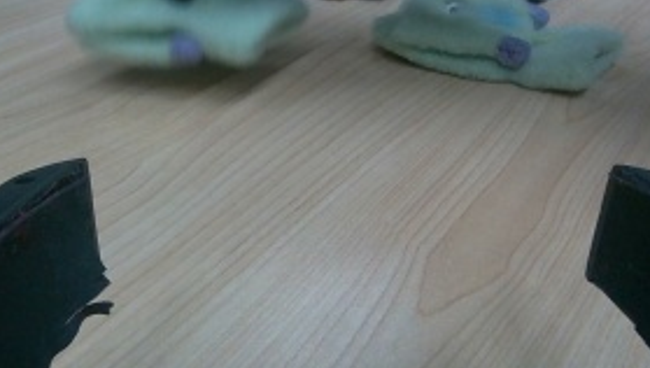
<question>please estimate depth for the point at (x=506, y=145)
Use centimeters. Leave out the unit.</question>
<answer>21.8</answer>
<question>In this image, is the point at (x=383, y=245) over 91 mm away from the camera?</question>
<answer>yes</answer>
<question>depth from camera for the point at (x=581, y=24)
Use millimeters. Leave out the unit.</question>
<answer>310</answer>
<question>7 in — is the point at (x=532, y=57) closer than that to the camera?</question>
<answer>no</answer>
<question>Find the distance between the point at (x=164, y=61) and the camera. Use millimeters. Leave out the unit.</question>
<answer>245</answer>
